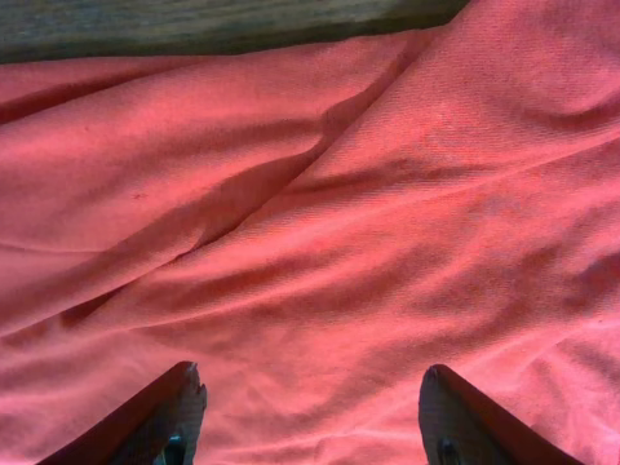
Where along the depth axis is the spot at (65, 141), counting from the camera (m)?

Around 0.163 metres

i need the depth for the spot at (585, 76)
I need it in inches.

Around 5.0 inches

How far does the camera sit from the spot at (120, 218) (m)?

Around 0.175 metres

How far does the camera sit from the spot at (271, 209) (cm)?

Around 15.8 centimetres

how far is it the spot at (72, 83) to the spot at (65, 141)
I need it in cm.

Around 2.3 centimetres

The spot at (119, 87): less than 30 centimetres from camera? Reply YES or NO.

YES

